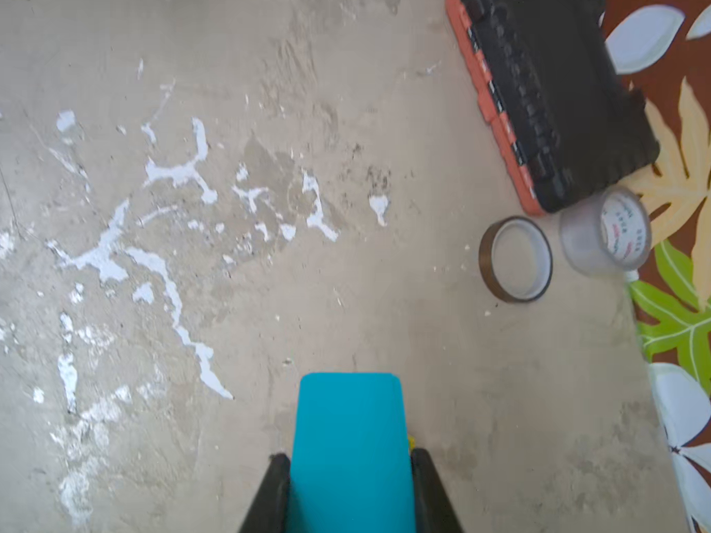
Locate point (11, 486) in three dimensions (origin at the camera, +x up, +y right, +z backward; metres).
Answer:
(-0.145, -0.242, -0.231)

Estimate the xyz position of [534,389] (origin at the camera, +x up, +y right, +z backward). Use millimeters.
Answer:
(-131, 202, -402)

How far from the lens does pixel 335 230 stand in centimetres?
34.0

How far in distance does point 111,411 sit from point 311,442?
0.854 ft

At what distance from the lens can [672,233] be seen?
451 mm

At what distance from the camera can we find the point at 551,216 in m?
0.442

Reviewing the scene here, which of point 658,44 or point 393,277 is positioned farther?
point 658,44

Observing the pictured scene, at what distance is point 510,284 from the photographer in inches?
15.91

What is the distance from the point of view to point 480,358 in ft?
1.249

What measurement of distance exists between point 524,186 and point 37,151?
459 millimetres

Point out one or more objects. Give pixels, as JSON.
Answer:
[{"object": "teal block", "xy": [350, 424]}]

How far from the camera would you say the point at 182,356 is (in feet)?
0.915

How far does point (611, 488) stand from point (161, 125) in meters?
0.612

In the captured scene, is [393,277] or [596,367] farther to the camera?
[596,367]

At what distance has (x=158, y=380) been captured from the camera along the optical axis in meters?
0.271

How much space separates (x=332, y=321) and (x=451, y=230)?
16.4 cm

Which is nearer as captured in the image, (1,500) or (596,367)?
(1,500)

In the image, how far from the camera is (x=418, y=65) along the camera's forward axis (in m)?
0.400
